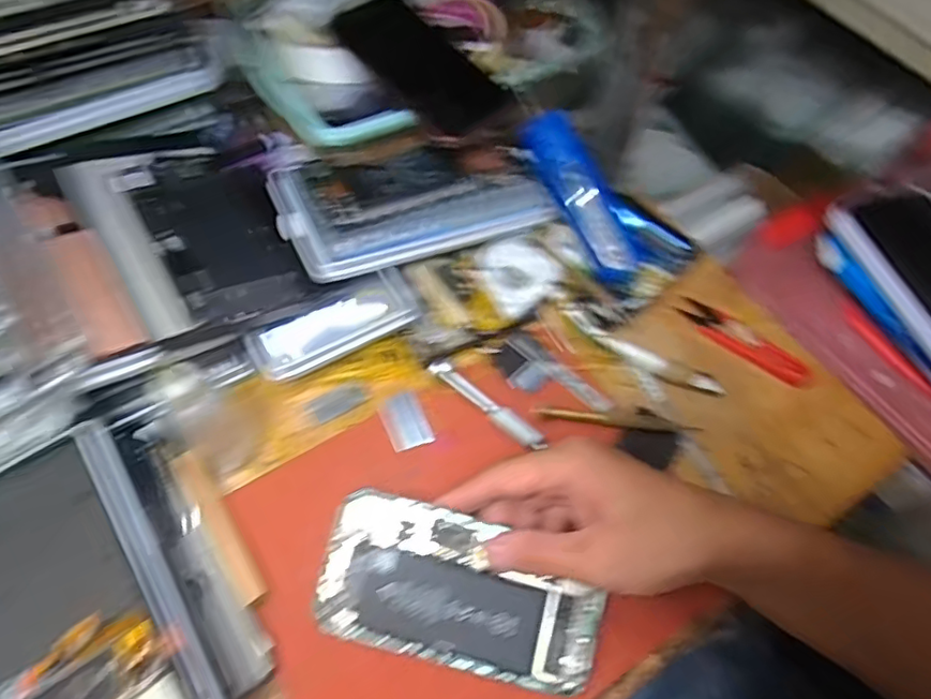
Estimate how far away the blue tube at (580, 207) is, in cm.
46.4
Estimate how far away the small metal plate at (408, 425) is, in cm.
39.4
